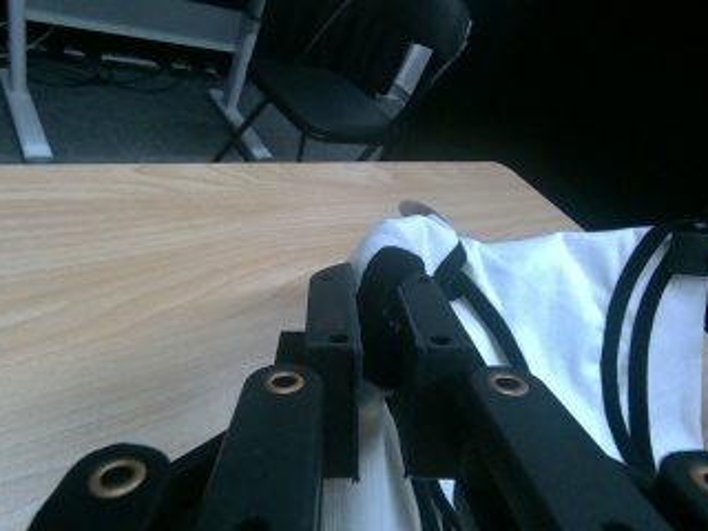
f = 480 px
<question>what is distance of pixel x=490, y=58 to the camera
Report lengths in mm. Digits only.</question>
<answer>1347</answer>
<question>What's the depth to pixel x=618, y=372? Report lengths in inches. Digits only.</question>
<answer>10.6</answer>
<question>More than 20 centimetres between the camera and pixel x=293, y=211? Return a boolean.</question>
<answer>true</answer>
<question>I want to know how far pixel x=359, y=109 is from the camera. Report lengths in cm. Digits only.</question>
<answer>132.9</answer>
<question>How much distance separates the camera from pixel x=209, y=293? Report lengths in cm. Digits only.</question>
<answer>26.9</answer>
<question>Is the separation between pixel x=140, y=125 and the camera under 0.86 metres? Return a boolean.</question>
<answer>false</answer>
